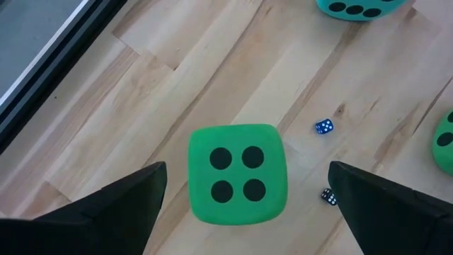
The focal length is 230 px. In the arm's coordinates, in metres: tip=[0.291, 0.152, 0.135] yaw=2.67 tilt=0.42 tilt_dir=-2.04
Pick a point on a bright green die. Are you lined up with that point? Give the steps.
Bright green die: pixel (237, 173)
Spot straight below the gripper: (241, 160)
Offset right in the image ~ -0.003 m
Offset up in the image ~ -0.011 m
Image right, in the arm's axes = (cos(yaw), sin(yaw)) = (cos(2.67), sin(2.67)) = (-0.891, 0.454)
Image up, in the arm's axes = (-sin(yaw), cos(yaw)) = (-0.454, -0.891)
Move = offset right * image right + offset up * image up = -0.003 * (-0.891, 0.454) + (-0.011) * (-0.454, -0.891) = (0.008, 0.008) m
Goal = tip + move = (0.291, 0.152) + (0.008, 0.008) = (0.299, 0.160) m
Distance to move = sqrt(0.008**2 + 0.008**2) = 0.011 m
Lined up (within 0.02 m)? 0.011 < 0.02, so yes
